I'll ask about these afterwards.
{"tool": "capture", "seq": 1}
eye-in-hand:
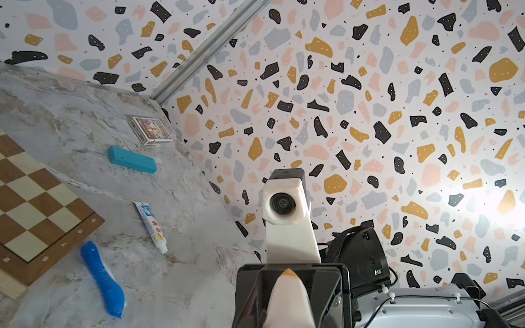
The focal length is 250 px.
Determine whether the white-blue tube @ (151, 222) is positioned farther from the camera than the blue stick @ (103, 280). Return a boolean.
true
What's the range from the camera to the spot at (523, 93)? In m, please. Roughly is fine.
0.54 metres
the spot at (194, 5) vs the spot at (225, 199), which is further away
the spot at (225, 199)
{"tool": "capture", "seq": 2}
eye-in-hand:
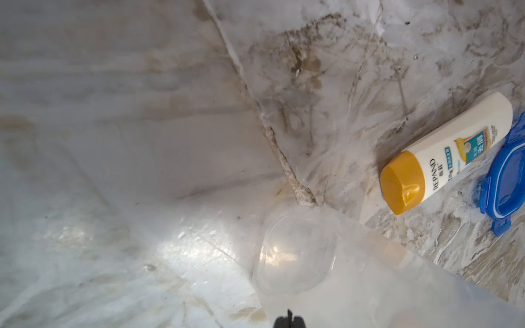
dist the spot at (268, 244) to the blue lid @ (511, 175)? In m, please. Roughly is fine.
0.28 metres
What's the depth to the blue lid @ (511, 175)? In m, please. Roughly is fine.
0.24 metres
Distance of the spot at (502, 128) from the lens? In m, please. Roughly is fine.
0.17 metres
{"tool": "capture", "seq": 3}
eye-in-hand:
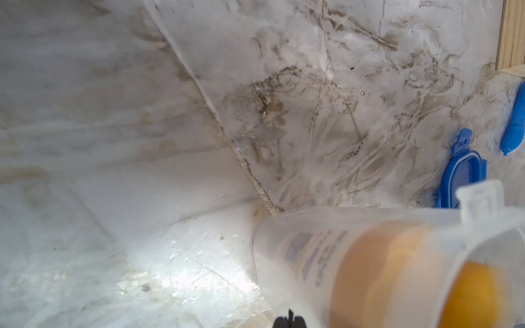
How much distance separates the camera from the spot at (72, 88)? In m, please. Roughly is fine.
0.13 metres
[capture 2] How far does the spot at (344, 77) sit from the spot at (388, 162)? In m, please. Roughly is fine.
0.06 metres
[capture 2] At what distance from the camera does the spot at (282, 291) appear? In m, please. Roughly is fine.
0.16 metres
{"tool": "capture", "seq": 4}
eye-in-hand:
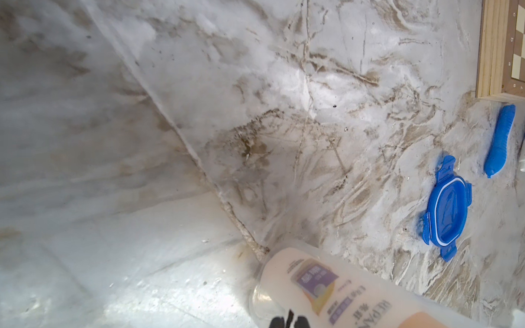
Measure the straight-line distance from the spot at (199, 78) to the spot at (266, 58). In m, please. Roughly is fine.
0.05 metres
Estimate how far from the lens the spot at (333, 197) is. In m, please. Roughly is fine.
0.21 metres
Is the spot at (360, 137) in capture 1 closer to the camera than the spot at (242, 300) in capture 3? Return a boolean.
false
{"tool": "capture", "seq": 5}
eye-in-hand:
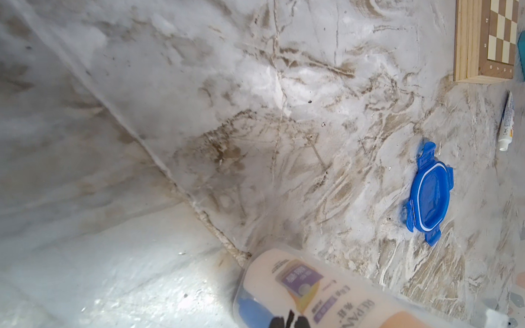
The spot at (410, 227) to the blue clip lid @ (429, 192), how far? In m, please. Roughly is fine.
0.06 metres
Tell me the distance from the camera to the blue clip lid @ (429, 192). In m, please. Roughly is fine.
0.29 metres
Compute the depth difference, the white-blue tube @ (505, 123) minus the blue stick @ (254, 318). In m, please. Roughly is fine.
0.26 metres
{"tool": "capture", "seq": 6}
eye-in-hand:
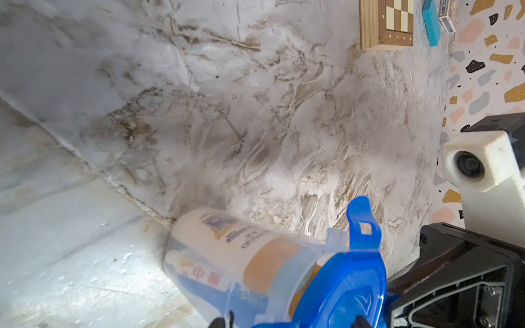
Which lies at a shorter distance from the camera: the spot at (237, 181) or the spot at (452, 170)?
the spot at (452, 170)
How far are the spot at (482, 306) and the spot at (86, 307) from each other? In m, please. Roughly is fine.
0.27 metres
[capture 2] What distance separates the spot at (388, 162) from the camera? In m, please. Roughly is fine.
0.16 metres
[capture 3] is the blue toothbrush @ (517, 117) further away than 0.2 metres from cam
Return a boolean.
true
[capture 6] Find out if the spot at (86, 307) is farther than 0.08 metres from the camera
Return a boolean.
true
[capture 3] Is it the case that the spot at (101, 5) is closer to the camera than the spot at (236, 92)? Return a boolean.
true
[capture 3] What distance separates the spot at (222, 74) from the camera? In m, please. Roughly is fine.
0.16 metres
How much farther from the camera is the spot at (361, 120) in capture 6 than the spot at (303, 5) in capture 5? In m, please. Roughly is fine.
0.19 metres
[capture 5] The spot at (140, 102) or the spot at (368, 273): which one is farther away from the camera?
the spot at (368, 273)
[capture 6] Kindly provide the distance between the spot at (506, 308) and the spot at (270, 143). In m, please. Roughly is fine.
0.23 metres
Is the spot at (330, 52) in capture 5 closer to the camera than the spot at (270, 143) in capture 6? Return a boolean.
true
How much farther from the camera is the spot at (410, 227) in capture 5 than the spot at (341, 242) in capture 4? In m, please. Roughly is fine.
0.05 metres
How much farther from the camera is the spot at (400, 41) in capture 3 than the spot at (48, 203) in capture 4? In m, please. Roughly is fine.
0.09 metres
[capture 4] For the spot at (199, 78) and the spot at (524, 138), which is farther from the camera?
the spot at (524, 138)
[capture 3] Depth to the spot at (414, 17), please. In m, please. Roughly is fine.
0.22 metres
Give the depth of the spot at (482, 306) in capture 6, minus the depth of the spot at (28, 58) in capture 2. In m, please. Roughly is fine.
0.04 metres
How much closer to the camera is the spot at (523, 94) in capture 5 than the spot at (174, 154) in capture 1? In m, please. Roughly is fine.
0.23 metres
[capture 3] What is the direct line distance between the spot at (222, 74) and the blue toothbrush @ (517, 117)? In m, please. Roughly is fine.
0.42 metres
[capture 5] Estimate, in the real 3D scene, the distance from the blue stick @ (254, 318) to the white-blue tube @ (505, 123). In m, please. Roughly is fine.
0.52 metres
